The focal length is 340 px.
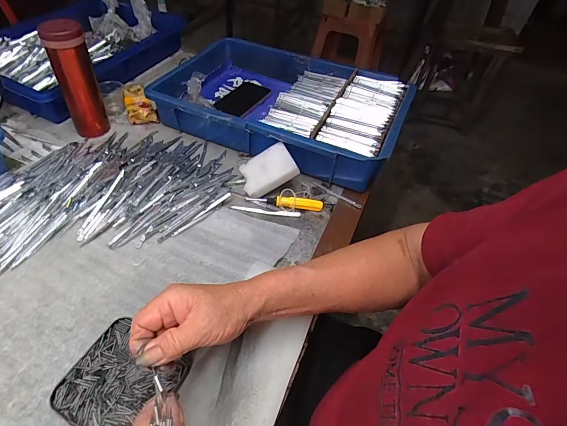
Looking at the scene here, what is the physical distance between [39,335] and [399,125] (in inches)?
21.67

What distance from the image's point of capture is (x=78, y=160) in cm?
50.1

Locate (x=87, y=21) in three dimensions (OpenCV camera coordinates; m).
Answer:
(-0.494, -0.482, 0.788)

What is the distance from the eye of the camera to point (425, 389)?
0.24 m

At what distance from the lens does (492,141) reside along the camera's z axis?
62.94 inches

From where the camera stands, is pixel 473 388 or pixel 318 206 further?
pixel 318 206

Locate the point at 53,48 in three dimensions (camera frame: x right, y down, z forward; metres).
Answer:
(-0.335, -0.239, 0.452)

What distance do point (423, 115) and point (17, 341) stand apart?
1717 millimetres

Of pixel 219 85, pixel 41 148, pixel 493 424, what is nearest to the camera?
pixel 493 424

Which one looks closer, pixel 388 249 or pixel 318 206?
pixel 388 249

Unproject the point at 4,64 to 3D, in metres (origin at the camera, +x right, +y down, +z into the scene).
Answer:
(-0.528, -0.281, 0.582)

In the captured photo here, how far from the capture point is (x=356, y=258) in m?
0.35

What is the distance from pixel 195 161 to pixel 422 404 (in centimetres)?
45.4

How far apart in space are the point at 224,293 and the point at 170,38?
0.69 m

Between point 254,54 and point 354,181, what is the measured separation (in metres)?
0.38

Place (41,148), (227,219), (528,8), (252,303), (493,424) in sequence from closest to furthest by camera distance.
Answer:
(493,424) < (252,303) < (227,219) < (41,148) < (528,8)

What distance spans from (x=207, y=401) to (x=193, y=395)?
1.5cm

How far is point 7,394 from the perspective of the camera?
0.32m

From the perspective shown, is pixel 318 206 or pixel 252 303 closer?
pixel 252 303

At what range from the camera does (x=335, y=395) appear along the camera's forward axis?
37.3 cm

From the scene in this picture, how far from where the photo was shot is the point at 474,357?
223 mm

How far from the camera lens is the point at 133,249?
0.43m

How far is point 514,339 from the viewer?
205 millimetres
